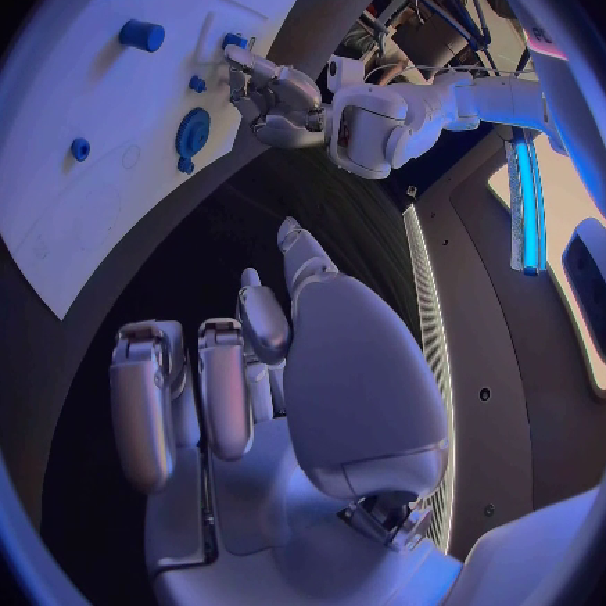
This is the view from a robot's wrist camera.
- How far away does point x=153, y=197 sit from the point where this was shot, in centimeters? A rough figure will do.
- Point x=153, y=197 sits about 20 centimeters away.
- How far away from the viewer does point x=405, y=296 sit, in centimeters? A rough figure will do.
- Maybe 149 centimeters.
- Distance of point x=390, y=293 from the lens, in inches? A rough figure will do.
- Looks like 51 inches.
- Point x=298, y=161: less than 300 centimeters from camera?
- Yes
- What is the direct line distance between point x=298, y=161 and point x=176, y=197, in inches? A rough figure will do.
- ~45 inches
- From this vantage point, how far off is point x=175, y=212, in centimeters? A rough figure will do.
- Estimated at 29 centimeters.
